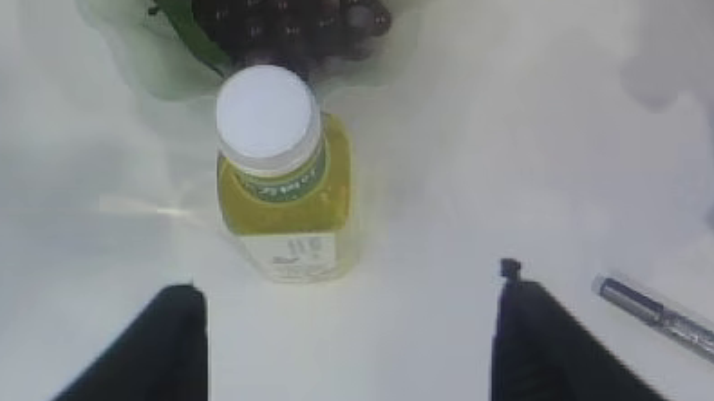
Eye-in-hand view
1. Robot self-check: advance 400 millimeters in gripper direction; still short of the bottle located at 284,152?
No.
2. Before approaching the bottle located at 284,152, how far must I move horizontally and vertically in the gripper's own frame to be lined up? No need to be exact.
Left: 21 millimeters, down: 58 millimeters.
